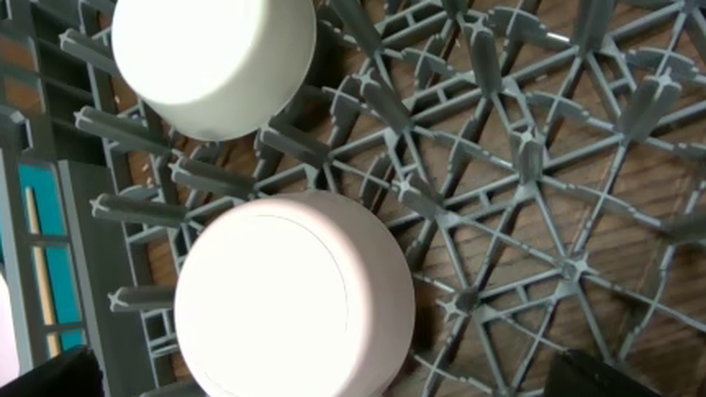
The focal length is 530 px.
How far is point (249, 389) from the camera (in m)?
0.229
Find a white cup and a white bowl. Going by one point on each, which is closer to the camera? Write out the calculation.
White cup: at (215, 10), depth ≈ 26.8 cm
White bowl: at (294, 287), depth ≈ 22.7 cm
Compare the depths: 22.7 < 26.8
Closer to the camera: white bowl
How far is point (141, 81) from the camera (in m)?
0.279
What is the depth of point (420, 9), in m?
0.314
